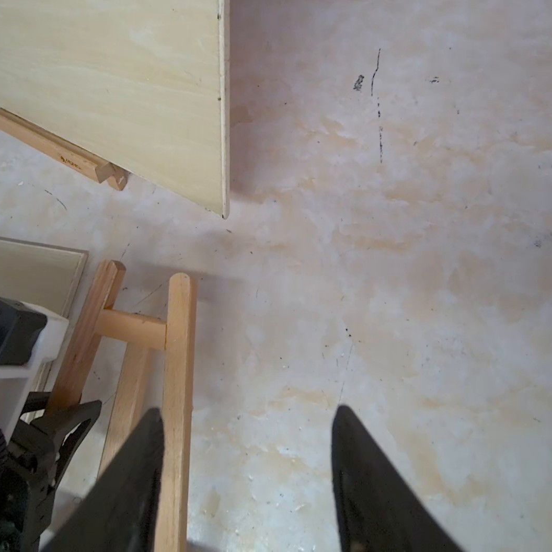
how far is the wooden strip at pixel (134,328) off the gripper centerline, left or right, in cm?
left 9.5 cm

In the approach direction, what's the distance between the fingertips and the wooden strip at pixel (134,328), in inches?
approx. 7.0 in

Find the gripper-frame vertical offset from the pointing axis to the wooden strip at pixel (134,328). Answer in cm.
down 11.9 cm

